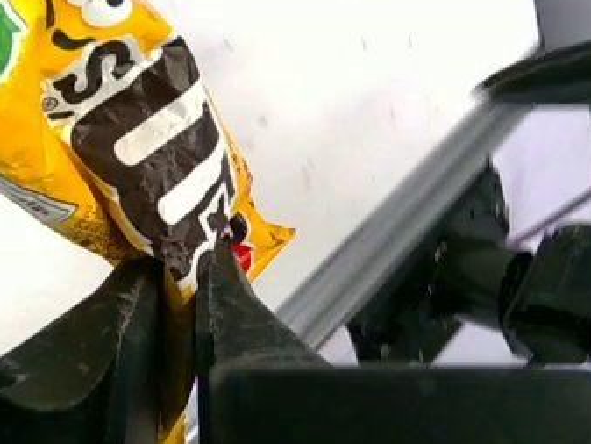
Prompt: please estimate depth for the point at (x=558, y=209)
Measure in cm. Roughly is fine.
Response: 70 cm

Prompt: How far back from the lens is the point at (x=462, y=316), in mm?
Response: 520 mm

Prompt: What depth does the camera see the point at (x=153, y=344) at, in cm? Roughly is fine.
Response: 12 cm

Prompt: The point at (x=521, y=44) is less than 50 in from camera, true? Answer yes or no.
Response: yes

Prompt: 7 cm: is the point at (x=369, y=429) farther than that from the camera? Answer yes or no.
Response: no

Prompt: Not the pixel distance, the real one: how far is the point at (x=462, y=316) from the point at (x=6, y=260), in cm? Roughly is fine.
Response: 34 cm

